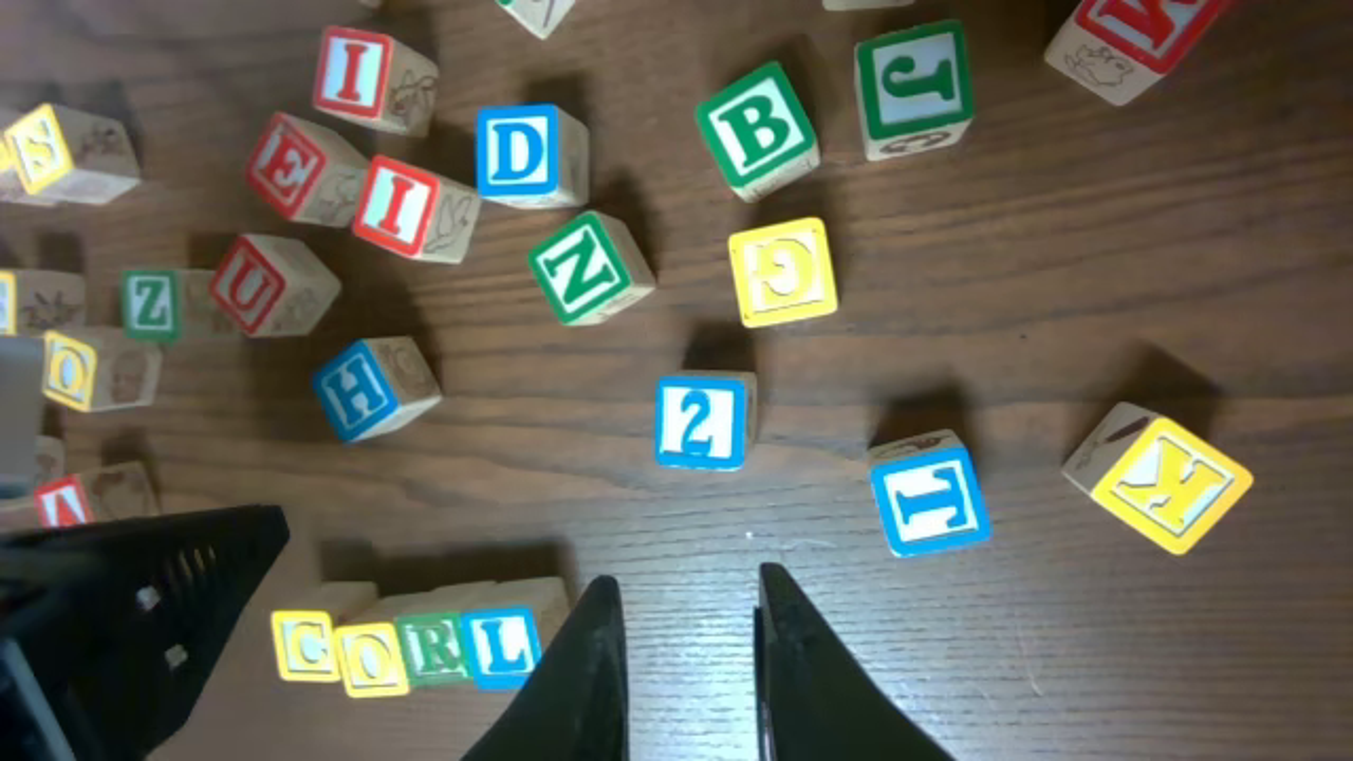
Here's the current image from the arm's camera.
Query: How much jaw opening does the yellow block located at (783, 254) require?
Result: 1in.
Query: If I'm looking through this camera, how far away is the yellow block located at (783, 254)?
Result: 8in.
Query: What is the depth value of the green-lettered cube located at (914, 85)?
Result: 8in.
